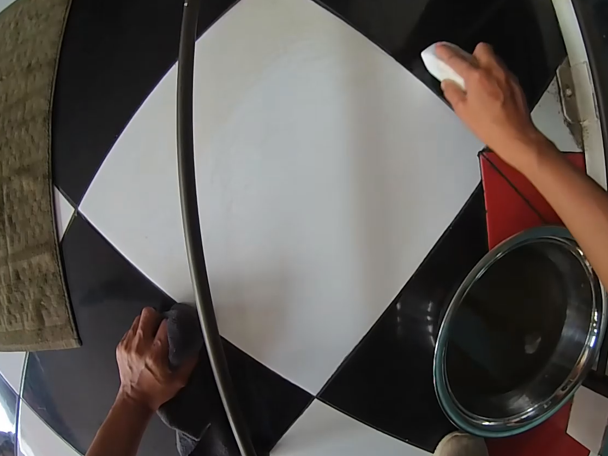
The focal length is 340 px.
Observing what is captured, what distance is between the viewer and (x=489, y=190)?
0.387 metres

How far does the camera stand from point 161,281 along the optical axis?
38.8 cm

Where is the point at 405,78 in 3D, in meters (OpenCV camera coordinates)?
(0.117, -0.185, 0.370)

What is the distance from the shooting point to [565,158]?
249 mm

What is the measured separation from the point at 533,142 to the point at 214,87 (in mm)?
358

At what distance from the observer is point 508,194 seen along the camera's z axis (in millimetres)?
383

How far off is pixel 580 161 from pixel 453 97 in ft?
0.927

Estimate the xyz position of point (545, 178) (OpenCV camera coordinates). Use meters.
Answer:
(0.214, -0.048, 0.243)

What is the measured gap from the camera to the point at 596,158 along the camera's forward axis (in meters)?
0.356

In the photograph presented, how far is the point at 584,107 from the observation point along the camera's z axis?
360mm

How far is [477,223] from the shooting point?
1.304 feet

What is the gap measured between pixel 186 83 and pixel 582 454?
3.232ft

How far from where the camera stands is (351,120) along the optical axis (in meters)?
0.373

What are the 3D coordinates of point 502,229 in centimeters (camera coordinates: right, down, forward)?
(26.0, 0.0, 38.8)

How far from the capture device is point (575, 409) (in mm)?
409

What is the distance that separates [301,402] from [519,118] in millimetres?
421

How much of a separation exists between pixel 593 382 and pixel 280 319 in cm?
47.7
